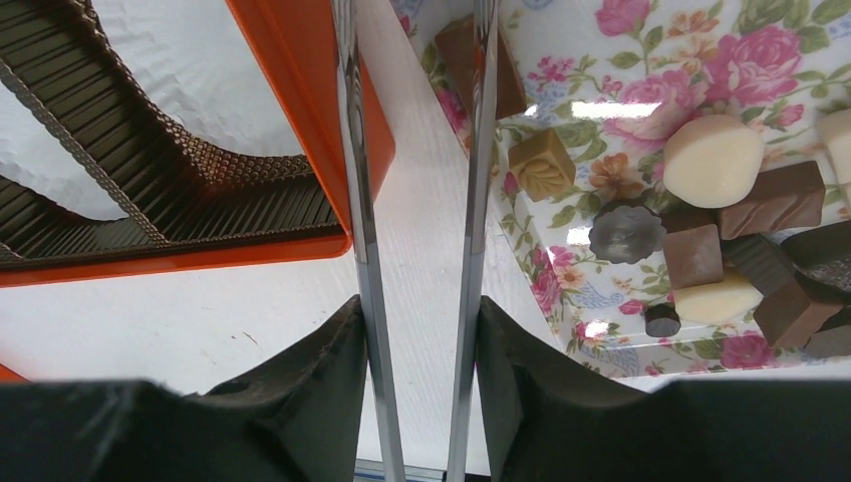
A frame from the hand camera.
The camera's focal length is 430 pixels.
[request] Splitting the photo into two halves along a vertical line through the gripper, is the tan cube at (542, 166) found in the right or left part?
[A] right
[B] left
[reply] A
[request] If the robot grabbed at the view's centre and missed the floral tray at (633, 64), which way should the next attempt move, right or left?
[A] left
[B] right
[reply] B
